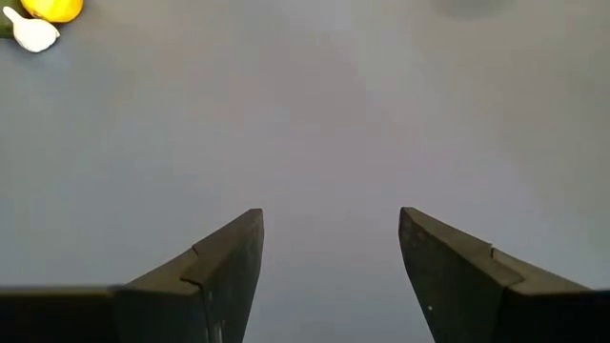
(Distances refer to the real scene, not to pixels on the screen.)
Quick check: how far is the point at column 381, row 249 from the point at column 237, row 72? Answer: 18.0 cm
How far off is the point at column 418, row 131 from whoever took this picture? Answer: 19.9 cm
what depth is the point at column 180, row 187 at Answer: 21.3 cm
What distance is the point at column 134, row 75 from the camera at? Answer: 28.2 cm
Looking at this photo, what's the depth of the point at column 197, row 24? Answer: 30.1 cm
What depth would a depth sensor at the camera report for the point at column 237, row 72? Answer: 25.7 cm
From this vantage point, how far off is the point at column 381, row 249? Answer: 16.9 cm
